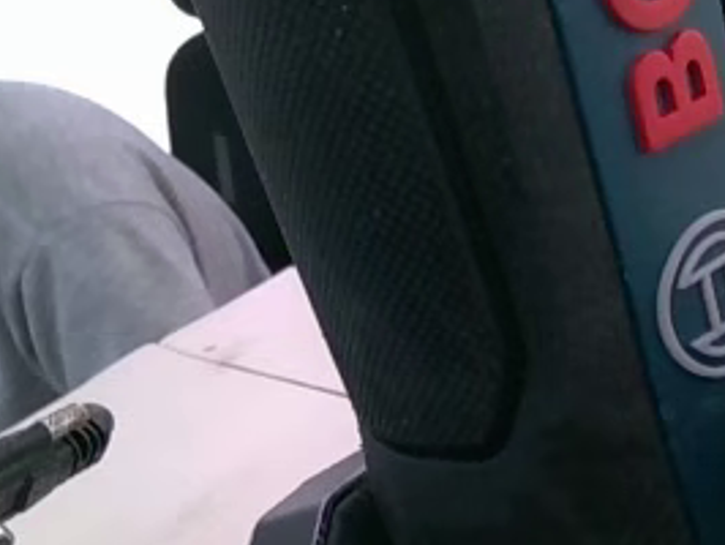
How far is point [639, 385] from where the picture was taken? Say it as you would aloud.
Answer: Six centimetres
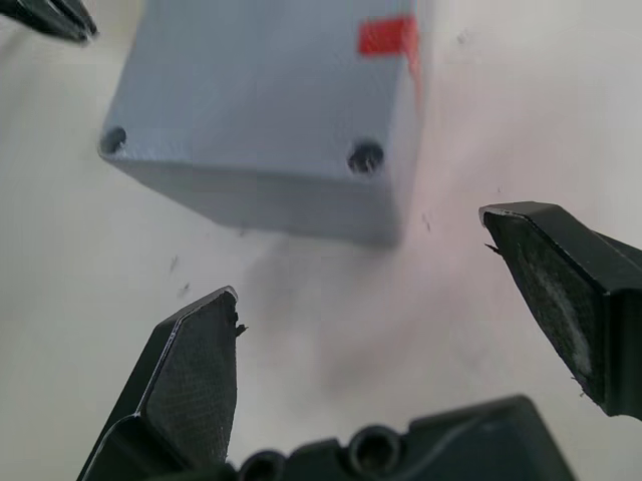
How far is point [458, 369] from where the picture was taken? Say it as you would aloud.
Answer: Eleven centimetres
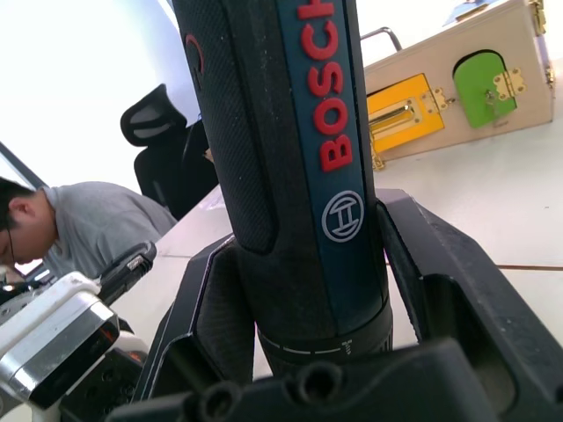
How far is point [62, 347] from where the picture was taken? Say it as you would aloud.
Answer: Twelve centimetres
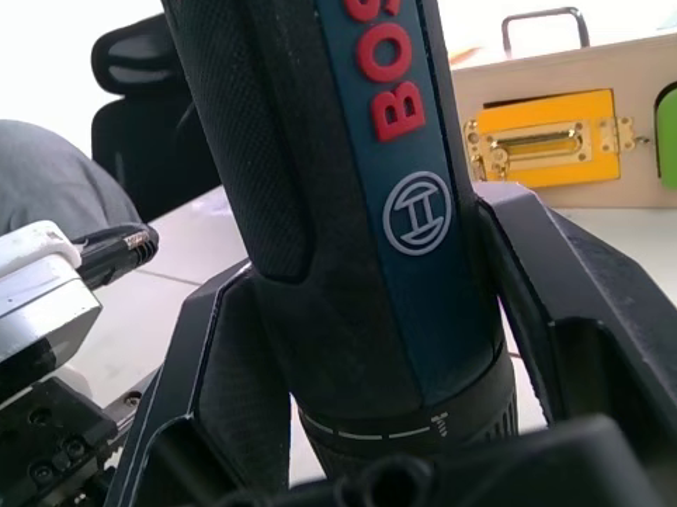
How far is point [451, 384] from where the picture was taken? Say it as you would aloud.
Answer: Eight centimetres
